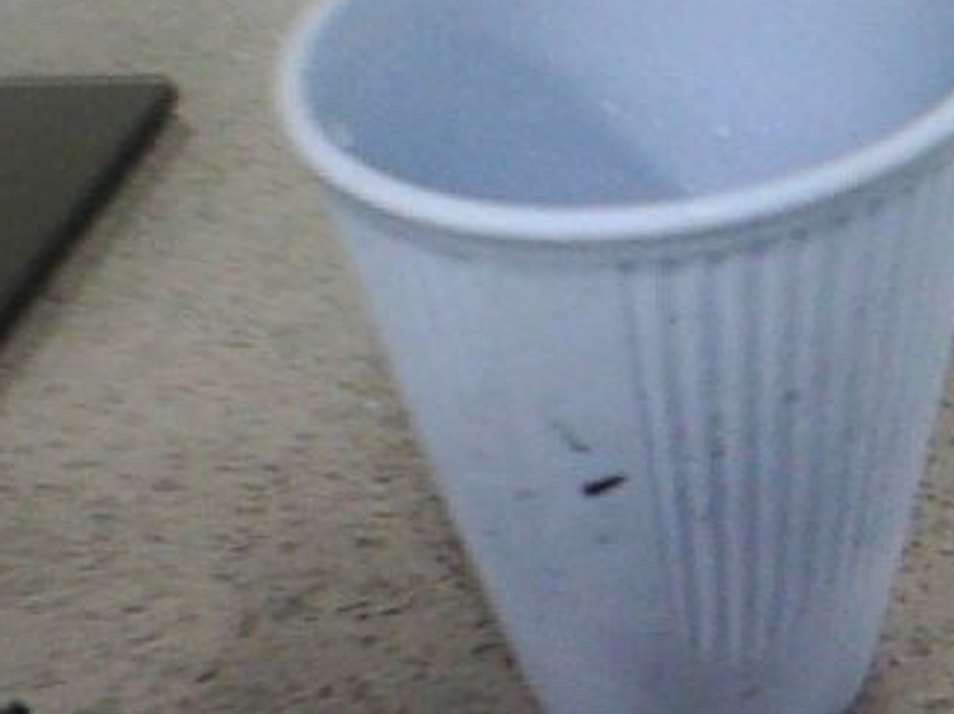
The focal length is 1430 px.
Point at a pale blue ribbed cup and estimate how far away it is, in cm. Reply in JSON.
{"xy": [651, 136], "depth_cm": 20.5}
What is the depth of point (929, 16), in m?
0.169
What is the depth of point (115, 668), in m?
0.241
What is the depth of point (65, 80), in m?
0.391
